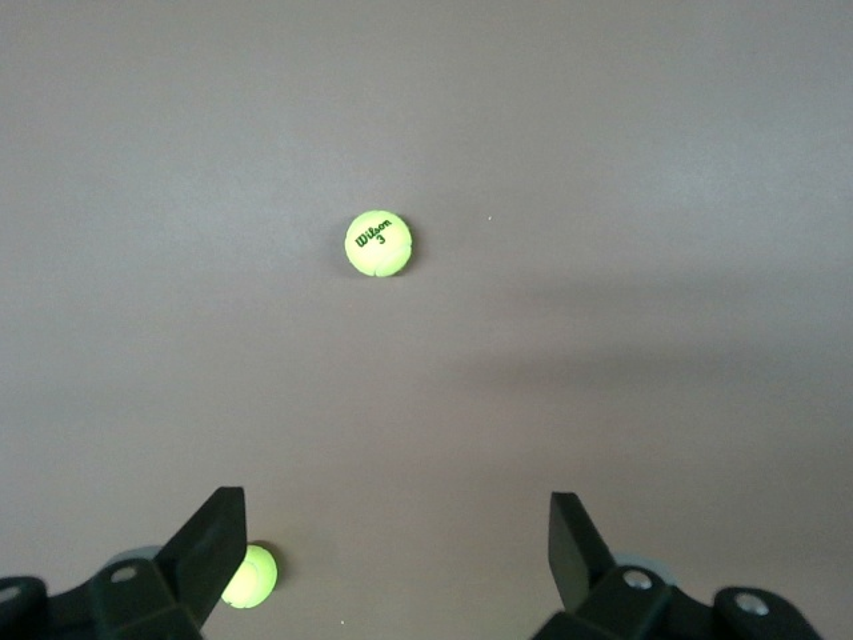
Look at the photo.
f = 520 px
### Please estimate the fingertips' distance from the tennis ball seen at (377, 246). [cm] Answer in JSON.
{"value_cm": 37.8}

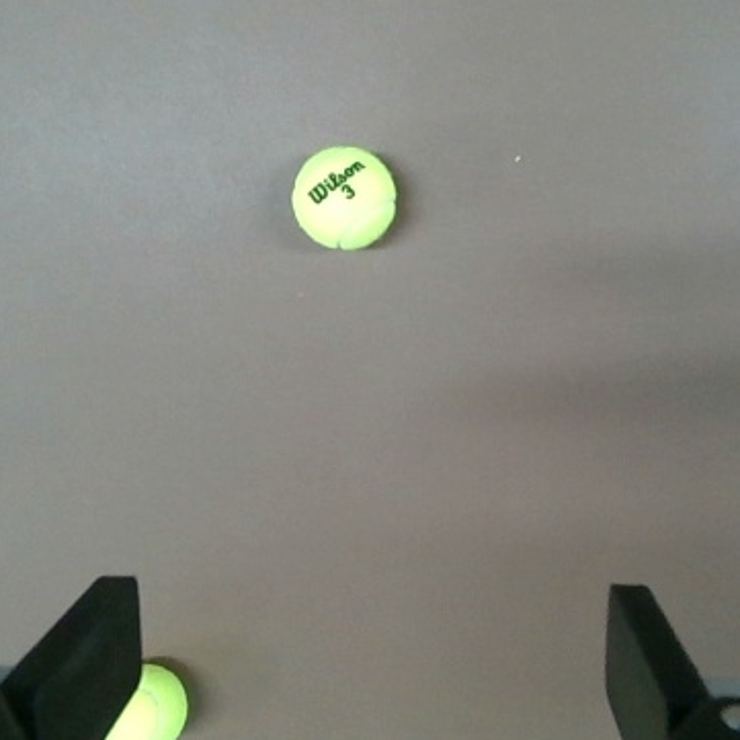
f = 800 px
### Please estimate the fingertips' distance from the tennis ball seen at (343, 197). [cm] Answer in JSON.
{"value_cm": 37.3}

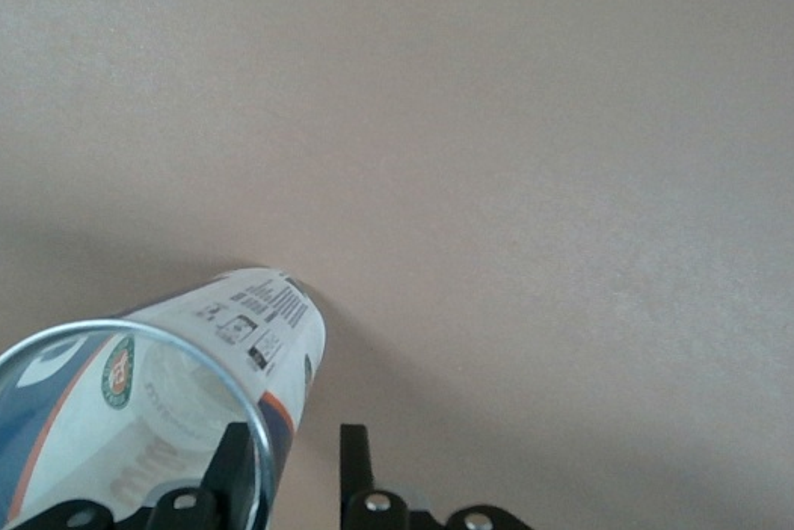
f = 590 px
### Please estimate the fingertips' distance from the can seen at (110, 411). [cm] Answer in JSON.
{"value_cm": 7.0}

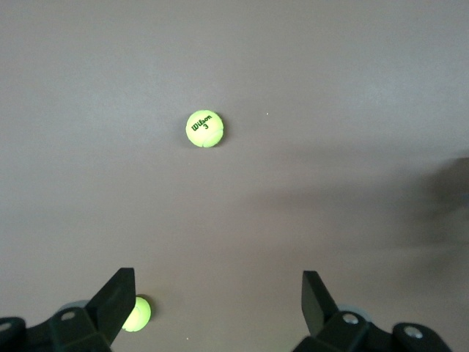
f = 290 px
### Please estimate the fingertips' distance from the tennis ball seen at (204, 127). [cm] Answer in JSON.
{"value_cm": 37.0}

